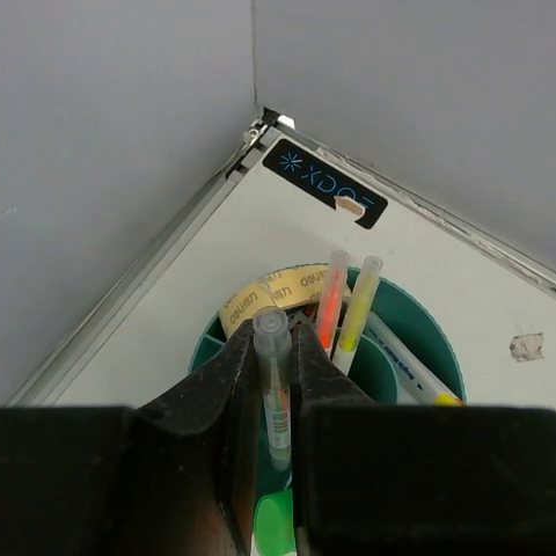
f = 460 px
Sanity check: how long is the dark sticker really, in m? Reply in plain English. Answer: That's around 0.110 meters.
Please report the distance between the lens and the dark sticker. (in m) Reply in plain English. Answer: About 0.394 meters from the camera.
